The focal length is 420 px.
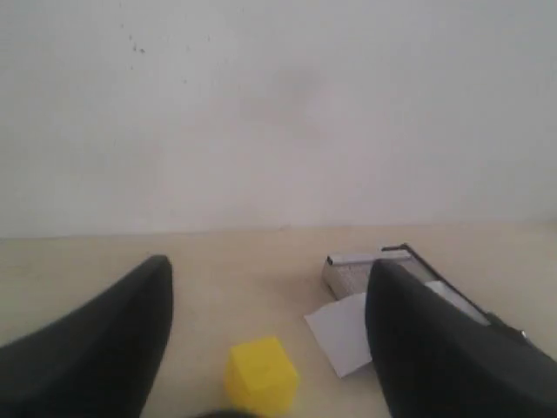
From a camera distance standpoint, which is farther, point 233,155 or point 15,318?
point 233,155

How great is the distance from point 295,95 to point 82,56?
317mm

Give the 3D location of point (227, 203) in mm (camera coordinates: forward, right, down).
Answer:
(758, -81, 24)

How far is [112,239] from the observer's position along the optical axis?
2.336ft

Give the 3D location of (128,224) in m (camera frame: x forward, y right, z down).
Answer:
(0.717, -0.246, 0.058)

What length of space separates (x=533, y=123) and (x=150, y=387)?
3.293 ft

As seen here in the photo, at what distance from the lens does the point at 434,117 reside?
80.2 centimetres

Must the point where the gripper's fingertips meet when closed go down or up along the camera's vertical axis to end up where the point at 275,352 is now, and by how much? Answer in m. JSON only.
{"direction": "down", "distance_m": 0.159}

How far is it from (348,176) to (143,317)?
745mm

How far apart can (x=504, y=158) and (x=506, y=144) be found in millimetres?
39

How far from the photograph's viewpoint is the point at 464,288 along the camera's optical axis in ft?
2.53

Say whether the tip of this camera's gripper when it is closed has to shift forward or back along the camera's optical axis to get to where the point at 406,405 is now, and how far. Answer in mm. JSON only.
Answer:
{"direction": "back", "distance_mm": 29}

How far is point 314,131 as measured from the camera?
0.73 m

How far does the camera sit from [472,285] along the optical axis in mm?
784

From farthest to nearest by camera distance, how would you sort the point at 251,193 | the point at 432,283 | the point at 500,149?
the point at 500,149 → the point at 251,193 → the point at 432,283

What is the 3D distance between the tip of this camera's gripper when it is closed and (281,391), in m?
0.39

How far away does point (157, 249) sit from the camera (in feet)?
2.34

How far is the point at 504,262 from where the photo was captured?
34.31 inches

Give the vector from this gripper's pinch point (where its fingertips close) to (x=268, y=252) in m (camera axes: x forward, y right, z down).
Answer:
(0.638, -0.007, 0.085)

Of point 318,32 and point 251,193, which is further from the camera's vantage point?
point 251,193

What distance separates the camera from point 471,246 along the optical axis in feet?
2.97

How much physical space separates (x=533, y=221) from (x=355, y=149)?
0.60 meters

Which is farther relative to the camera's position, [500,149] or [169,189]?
[500,149]

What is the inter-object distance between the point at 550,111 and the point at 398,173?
36.0 centimetres

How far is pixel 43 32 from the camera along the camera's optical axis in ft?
1.75

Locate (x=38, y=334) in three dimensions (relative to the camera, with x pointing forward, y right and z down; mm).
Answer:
(74, -41, 25)

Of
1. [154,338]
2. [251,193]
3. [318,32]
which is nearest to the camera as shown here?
[154,338]
